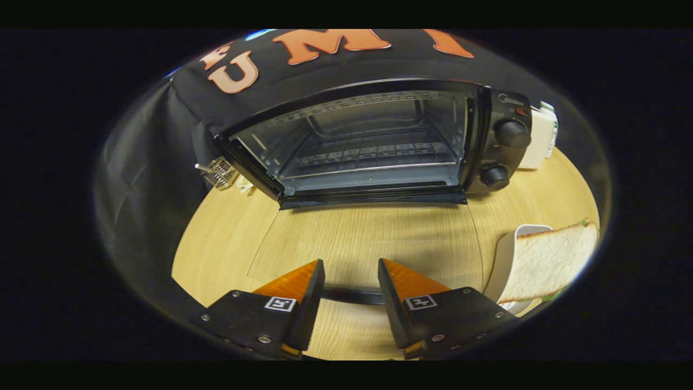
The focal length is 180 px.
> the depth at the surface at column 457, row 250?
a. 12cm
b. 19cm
b.
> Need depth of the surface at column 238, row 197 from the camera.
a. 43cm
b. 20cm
a.
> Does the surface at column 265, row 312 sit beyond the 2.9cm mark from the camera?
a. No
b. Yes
b.
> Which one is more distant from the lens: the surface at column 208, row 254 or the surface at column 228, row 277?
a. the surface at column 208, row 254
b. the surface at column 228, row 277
a.
